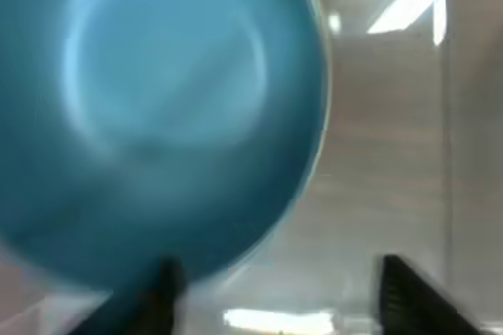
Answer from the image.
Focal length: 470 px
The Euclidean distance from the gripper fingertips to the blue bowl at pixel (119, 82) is 6.3 inches.
